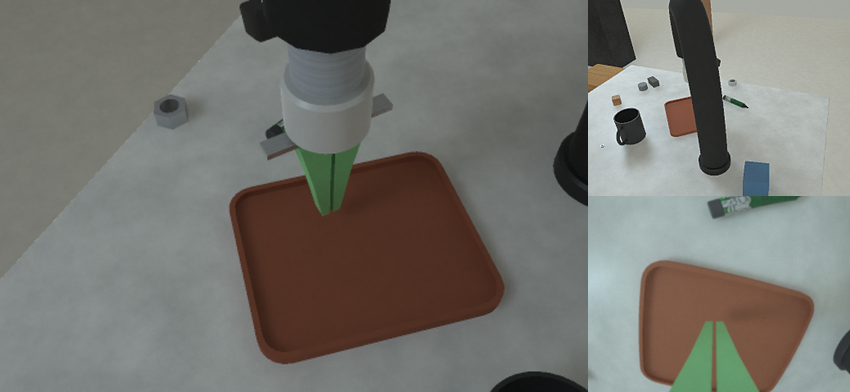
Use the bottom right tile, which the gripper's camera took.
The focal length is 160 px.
tool-frame move to the marker (centimetres) ... right 3, up 12, forward 1
